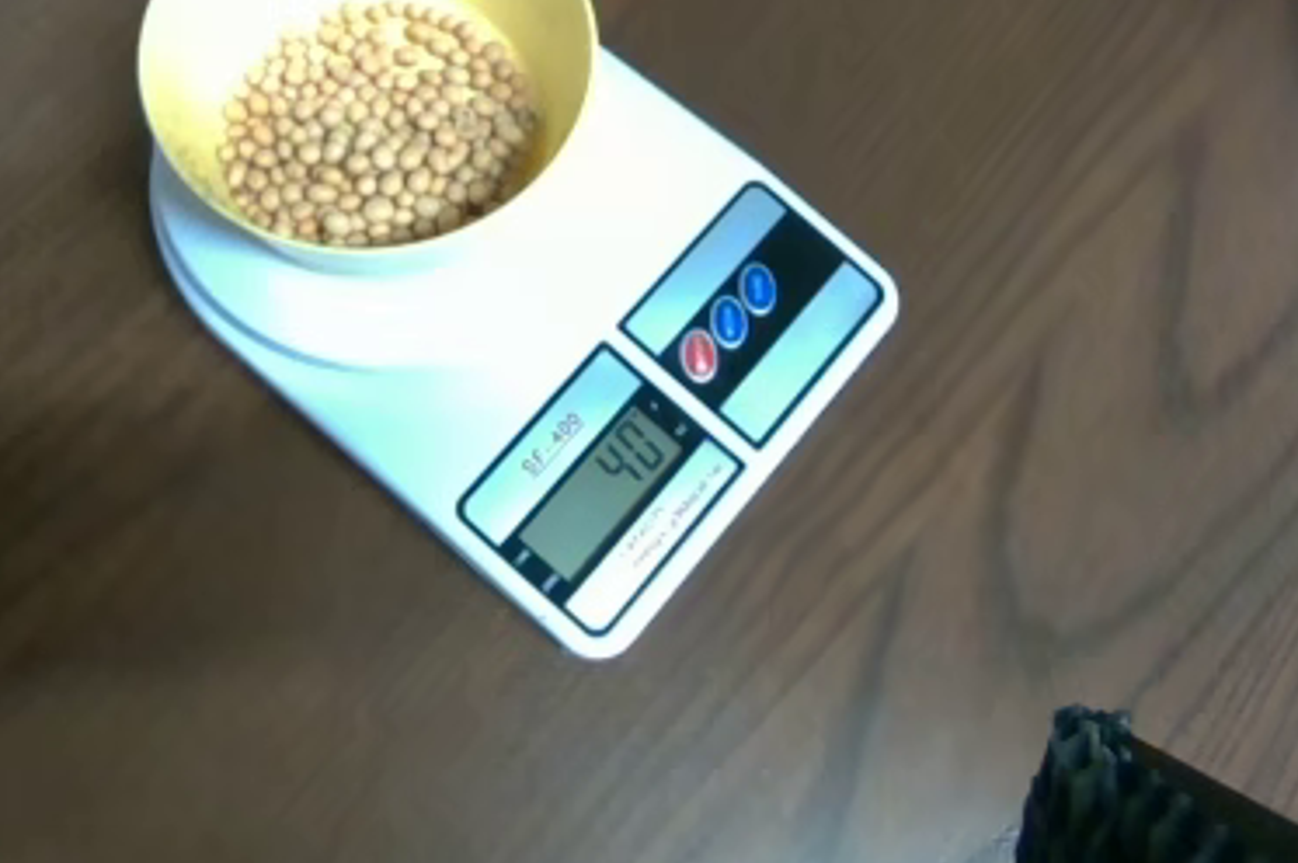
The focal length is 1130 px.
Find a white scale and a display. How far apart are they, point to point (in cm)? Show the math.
White scale: at (572, 388), depth ≈ 32.9 cm
Display: at (603, 492), depth ≈ 32.3 cm
Offset in the image plane ≈ 3.1 cm
Depth offset = 32.9 - 32.3 = 0.6 cm
Total distance = √(offset in the image plane² + depth offset²) = √(3.1² + 0.6²) = 3.2 cm
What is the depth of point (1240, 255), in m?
0.371
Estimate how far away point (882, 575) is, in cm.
33.4
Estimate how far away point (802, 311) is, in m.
0.343
